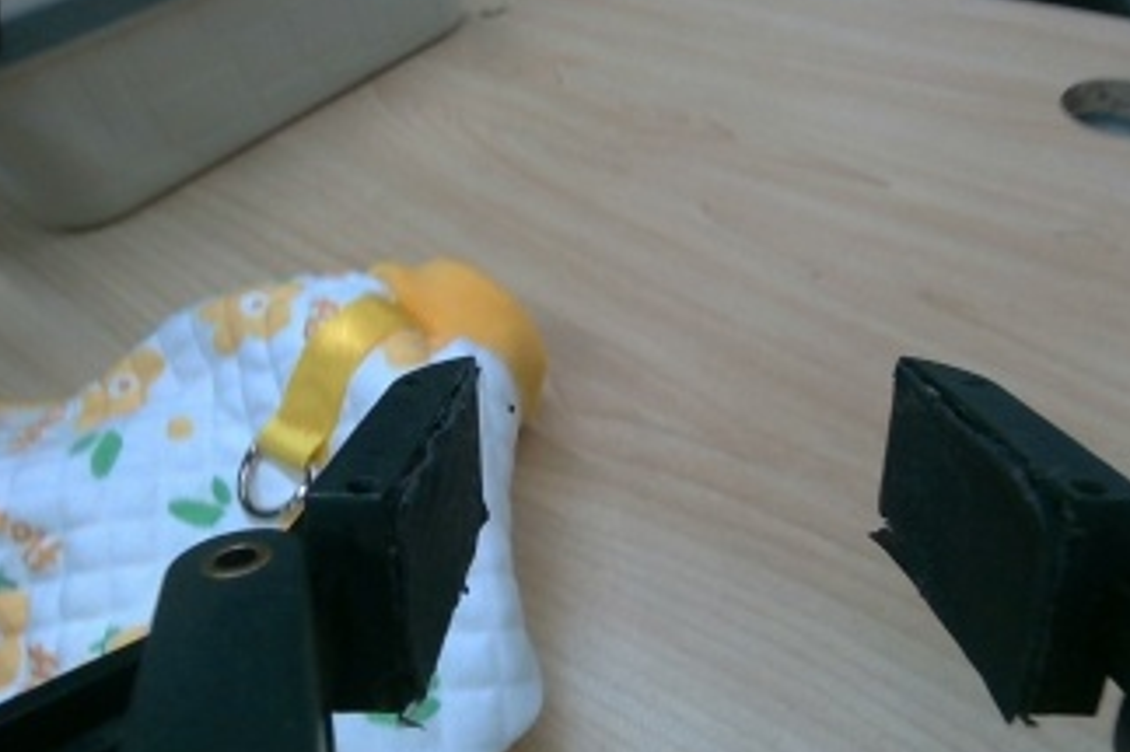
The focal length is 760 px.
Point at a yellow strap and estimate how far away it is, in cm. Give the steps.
Pixel: (348, 337)
Opposite edges: (277, 458), (381, 301)
Size in the image = √((381 − 277)² + (458 − 301)²) = 188 px
True size ≈ 4.6 cm
Distance from the camera = focal length × true size ÷ size in the image = 760 × 4.6 ÷ 188 = 18.6 cm
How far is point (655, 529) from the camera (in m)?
0.210
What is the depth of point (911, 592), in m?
0.191
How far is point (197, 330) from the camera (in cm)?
20.8
